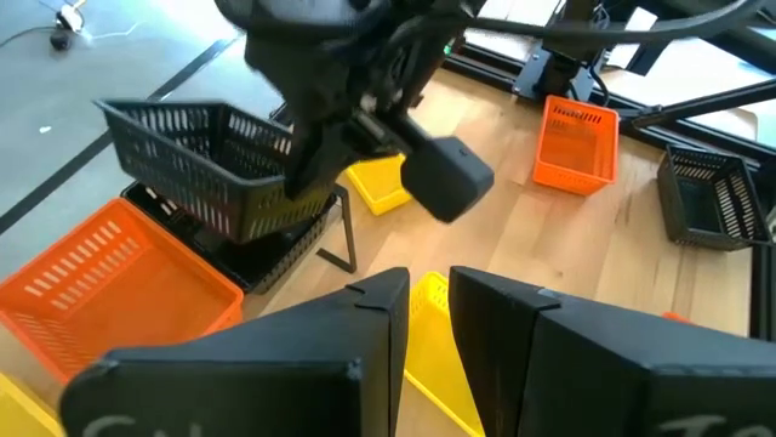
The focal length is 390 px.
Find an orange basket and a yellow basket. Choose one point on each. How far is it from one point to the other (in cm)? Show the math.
Orange basket: at (566, 145), depth ≈ 68.4 cm
Yellow basket: at (434, 374), depth ≈ 45.9 cm
Offset in the image plane ≈ 40.4 cm
Depth offset = 68.4 - 45.9 = 22.5 cm
Total distance = √(offset in the image plane² + depth offset²) = √(40.4² + 22.5²) = 46.2 cm
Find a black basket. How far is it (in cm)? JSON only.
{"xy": [712, 213], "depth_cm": 62.7}
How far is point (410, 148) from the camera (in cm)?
23.4
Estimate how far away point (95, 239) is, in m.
0.318
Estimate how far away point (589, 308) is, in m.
0.064
